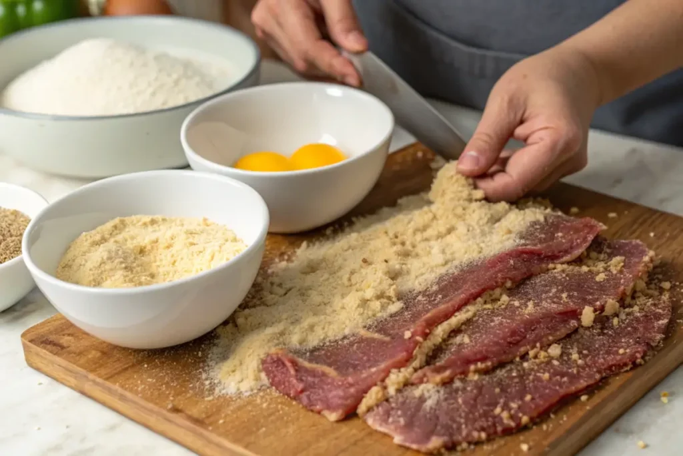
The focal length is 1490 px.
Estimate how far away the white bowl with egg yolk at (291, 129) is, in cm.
106.5
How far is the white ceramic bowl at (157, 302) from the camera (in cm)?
89.6
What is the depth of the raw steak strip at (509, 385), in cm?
84.9
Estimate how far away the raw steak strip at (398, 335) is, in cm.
87.9
